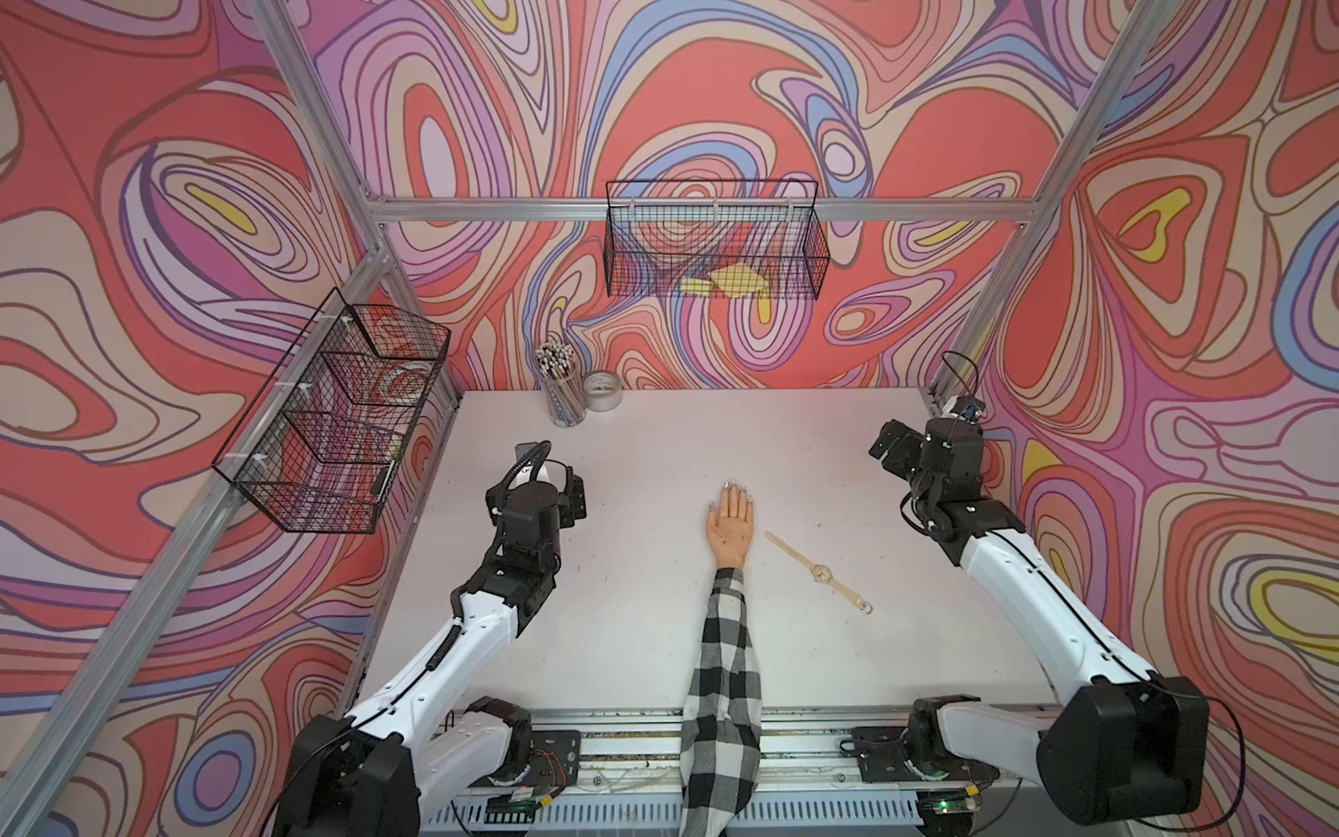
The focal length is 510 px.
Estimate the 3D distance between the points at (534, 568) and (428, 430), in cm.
69.0
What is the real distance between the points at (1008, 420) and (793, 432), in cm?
42.0
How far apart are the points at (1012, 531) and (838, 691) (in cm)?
40.2
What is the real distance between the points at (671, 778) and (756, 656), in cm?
21.9
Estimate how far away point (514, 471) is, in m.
0.583
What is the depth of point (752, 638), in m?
0.868
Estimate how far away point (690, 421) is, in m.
1.247
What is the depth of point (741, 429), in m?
1.303
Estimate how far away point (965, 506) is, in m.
0.589
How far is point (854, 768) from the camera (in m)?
0.746
